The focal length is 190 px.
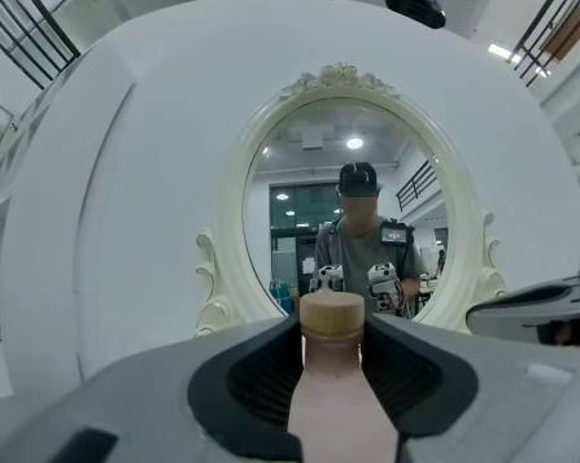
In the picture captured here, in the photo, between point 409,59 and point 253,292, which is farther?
point 409,59

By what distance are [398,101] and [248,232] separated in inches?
18.43

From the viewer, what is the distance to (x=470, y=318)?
0.12 metres

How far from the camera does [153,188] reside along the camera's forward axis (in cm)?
46.4

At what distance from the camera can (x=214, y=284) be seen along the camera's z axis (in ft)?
1.15

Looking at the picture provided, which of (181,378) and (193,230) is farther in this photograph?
(193,230)

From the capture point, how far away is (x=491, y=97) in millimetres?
356

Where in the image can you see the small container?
(338,413)

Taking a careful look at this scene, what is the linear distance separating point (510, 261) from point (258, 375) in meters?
0.52

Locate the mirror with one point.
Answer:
(350, 205)

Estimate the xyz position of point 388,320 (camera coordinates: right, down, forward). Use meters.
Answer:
(0.051, 0.050, 0.092)

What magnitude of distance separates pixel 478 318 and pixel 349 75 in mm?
553

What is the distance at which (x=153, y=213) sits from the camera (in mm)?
444

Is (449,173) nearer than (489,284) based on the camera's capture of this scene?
No

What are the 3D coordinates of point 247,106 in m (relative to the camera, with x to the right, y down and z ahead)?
(-0.121, -0.318, 0.459)

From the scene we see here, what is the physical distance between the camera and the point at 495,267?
264 mm

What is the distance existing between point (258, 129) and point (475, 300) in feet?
1.89

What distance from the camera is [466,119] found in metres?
0.35

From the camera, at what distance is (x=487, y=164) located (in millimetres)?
315
